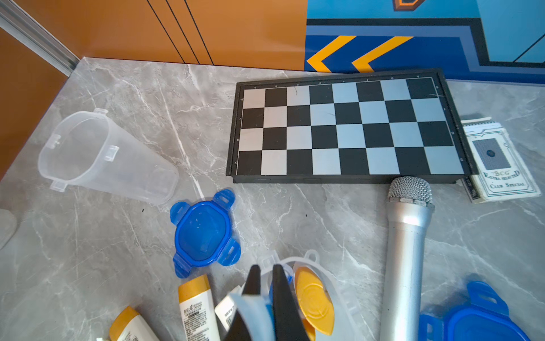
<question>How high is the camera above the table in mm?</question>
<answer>287 mm</answer>
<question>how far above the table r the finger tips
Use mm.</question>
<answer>181 mm</answer>
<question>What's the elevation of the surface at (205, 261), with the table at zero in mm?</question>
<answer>16 mm</answer>
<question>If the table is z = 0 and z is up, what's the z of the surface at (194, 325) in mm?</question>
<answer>26 mm</answer>
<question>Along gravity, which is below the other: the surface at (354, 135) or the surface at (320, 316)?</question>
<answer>the surface at (354, 135)</answer>
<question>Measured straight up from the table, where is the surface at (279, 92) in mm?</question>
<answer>37 mm</answer>
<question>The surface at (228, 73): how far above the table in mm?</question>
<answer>0 mm</answer>
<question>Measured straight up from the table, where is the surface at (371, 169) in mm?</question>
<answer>38 mm</answer>
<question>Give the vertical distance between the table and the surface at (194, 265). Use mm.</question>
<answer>16 mm</answer>
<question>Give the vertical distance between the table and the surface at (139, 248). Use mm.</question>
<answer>0 mm</answer>
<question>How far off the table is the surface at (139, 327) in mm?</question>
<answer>21 mm</answer>
